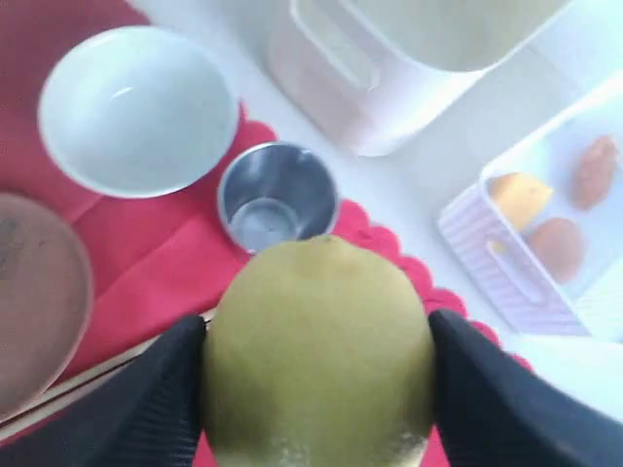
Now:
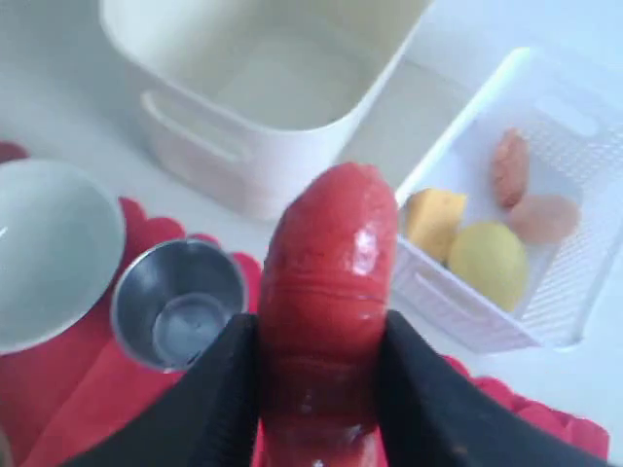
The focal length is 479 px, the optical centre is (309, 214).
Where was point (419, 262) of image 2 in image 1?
[498, 229]
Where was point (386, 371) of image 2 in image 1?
on the gripper
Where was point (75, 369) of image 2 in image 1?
[154, 234]
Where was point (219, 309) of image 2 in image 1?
[294, 224]
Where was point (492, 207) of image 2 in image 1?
[566, 204]
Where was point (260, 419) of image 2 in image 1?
on the gripper
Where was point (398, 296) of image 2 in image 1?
[455, 259]
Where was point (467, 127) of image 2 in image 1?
[565, 122]
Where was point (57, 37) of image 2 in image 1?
out of view
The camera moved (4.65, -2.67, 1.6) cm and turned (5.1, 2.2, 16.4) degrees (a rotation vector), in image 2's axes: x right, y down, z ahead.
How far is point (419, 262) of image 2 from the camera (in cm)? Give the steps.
Same point in image 1: (498, 229)
Lens distortion: small
Without the rotation = (498, 229) rotated by (-5.1, -2.2, -16.4) degrees = (480, 220)
Shift in x = 480 - 419 = 61 px
Pixels from centre = 480 - 309 = 171 px
Depth = (focal length * move right - pixels from centre * move ahead) / shift = (479 * 4.65 - 171 * 1.6) / 61 = (2227.35 - 273.6) / 61 = 1953.75 / 61 = 32.0 cm
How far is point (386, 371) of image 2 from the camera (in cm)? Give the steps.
Same point in image 1: it moves with the camera, so can't triangulate
Depth ~ 9.4 cm
